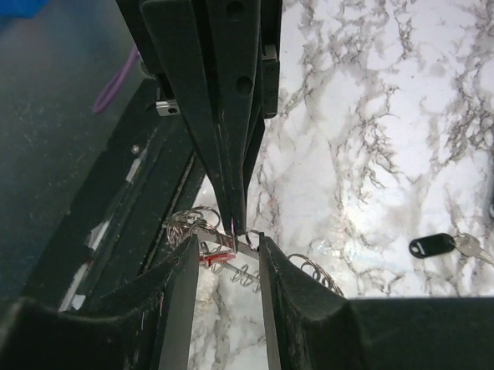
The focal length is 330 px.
> Is the black key seen at (x=437, y=244) still farther away than 16 centimetres along the line the tool tip is pointing?
(a) Yes
(b) No
(b)
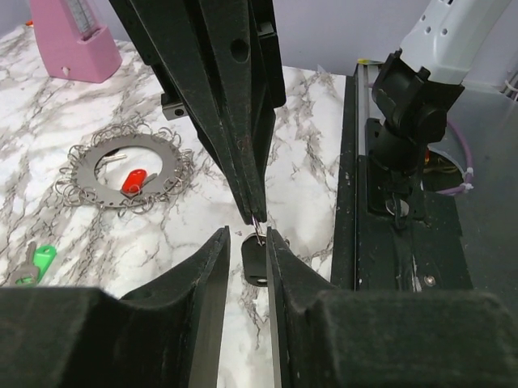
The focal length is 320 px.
> Is the green key seen at (x=45, y=254) still farther away than 18 centimetres along the line the tool tip is pointing?
(a) Yes
(b) No
(b)
